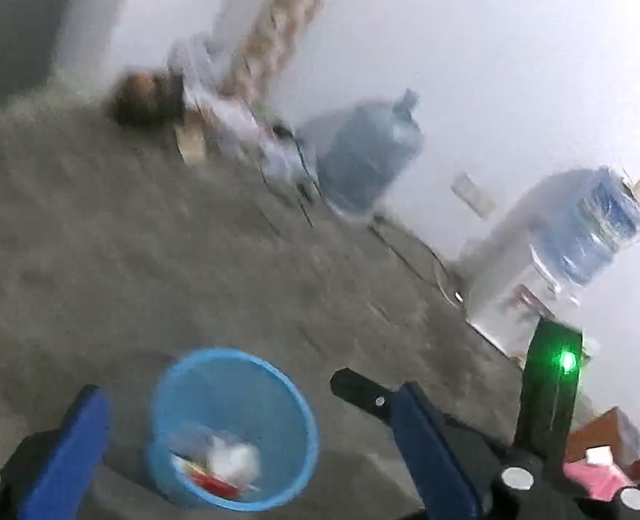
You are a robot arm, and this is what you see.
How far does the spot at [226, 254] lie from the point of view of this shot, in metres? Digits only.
1.13
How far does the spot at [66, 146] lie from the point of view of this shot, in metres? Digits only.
1.07
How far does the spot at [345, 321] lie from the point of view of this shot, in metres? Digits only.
1.21
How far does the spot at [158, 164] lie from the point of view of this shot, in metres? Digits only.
1.22
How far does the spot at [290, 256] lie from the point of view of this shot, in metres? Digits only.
1.26
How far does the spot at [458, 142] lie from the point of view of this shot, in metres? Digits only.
1.53
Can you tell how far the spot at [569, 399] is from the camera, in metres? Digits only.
0.21
